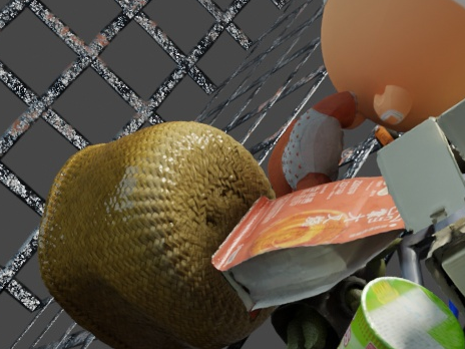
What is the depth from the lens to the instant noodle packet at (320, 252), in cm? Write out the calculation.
Opposite edges: (211, 264), (399, 212)
Real size parallel to the image plane: about 19.9 cm
Apparent size = sqrt((399 - 211)^2 + (264 - 212)^2) = 195 px
Focal length: about 920 px
Depth = focal length * real size / apparent size = 920 * 19.9 / 195 = 93.9 cm
